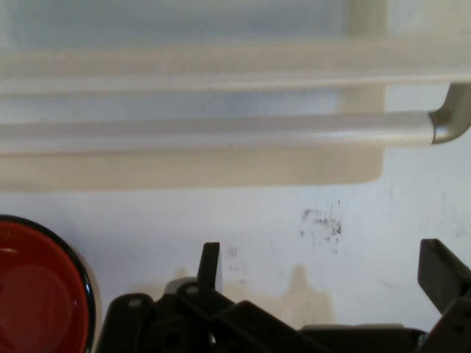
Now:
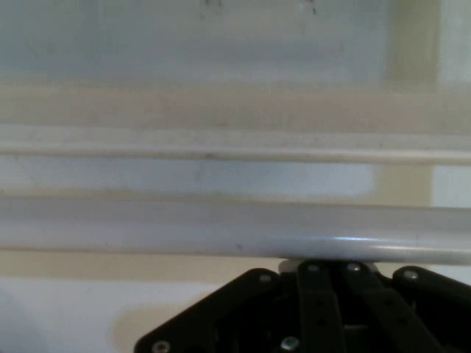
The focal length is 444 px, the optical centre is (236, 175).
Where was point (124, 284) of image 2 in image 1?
[148, 178]
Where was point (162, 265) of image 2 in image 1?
[175, 164]
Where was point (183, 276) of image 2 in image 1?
[192, 170]
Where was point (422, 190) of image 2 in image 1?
[373, 96]
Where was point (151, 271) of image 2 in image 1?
[167, 168]
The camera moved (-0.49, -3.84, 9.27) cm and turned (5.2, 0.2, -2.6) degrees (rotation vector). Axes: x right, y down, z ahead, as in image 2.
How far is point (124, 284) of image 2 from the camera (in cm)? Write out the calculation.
Match in image 1: (148, 178)
Lens distortion: small
With the camera's turn undone = (148, 178) rotated by (-5.2, -0.2, 2.6) degrees = (145, 214)
Shift in y = 214 - 284 = -70 px
Pixels from centre = 214 - 175 = 39 px
Depth = (focal length × move down - pixels from centre × move ahead) / shift = (444 × (-3.84) - 39 × 9.27) / (-70) = (-1704.96 - 361.53) / (-70) = -2066.49 / (-70) = 29.5 cm
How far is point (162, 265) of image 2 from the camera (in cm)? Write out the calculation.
Match in image 1: (175, 164)
Lens distortion: small
With the camera's turn undone = (175, 164) rotated by (-5.2, -0.2, 2.6) degrees = (173, 202)
Shift in y = 202 - 265 = -63 px
Pixels from centre = 202 - 175 = 27 px
Depth = (focal length × move down - pixels from centre × move ahead) / shift = (444 × (-3.84) - 27 × 9.27) / (-63) = (-1704.96 - 250.29) / (-63) = -1955.25 / (-63) = 31.0 cm
